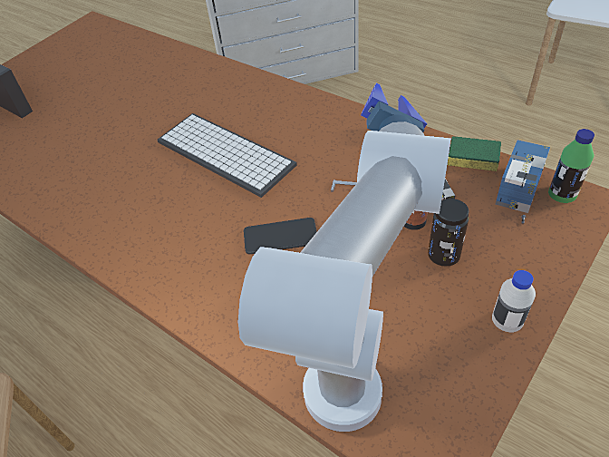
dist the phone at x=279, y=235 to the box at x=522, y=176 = 0.5 m
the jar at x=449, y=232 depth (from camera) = 1.0 m
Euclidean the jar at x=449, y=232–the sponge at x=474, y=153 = 0.3 m
